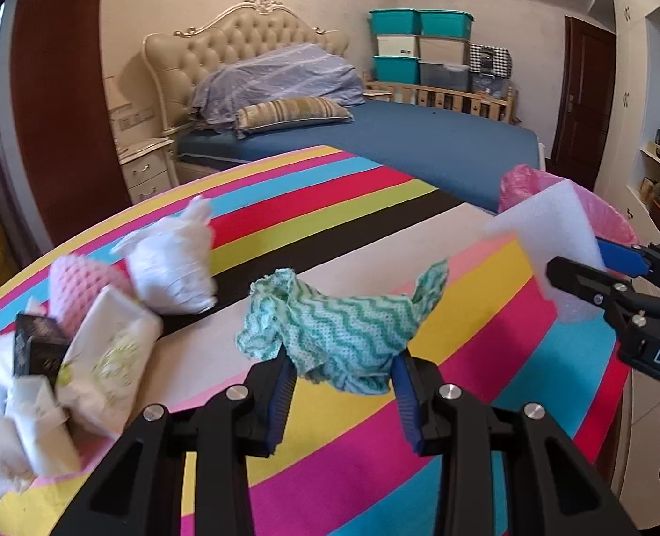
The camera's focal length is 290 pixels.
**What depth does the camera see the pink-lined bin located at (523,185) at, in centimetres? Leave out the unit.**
29.8

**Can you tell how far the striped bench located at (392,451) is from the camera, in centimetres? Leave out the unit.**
12.2

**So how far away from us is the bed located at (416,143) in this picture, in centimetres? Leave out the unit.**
96.8

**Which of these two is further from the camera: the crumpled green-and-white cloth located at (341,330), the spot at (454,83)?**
spot at (454,83)

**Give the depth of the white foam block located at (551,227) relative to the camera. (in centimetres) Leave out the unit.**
12.2

